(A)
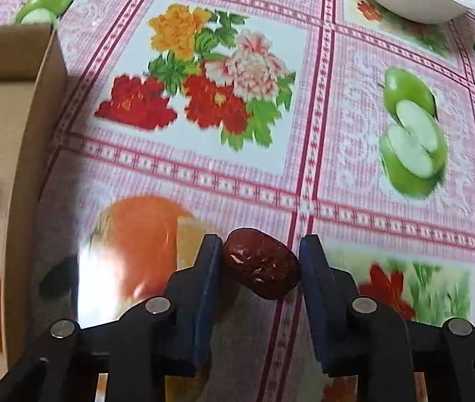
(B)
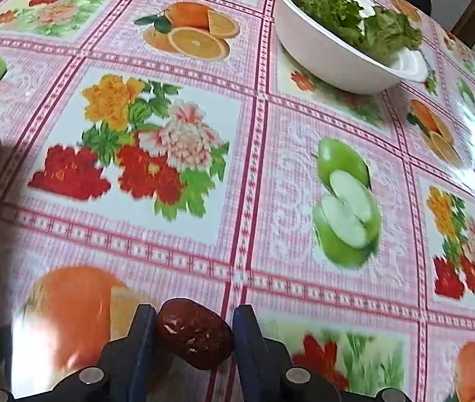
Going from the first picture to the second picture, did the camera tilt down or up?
up
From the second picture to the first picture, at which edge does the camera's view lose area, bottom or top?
top
